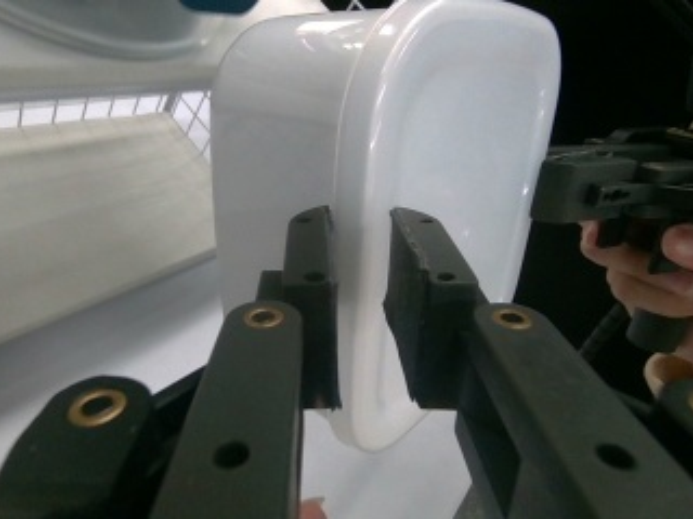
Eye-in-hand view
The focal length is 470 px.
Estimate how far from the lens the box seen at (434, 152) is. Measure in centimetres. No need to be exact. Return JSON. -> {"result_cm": 15}
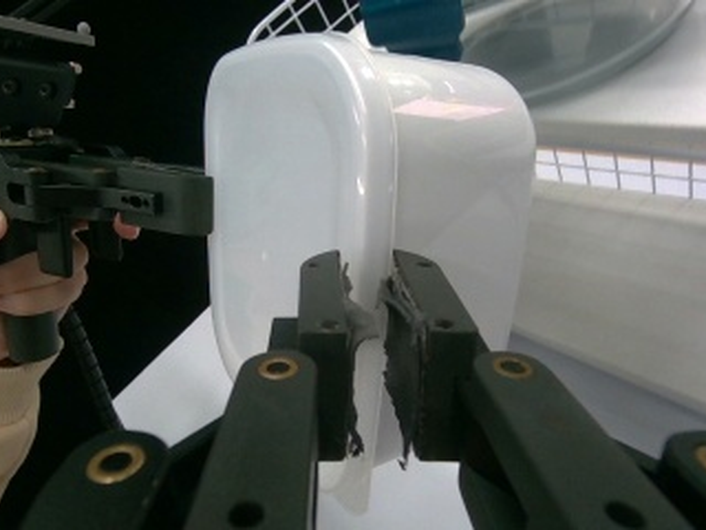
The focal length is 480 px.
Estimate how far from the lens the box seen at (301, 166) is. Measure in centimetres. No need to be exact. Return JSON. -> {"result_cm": 15}
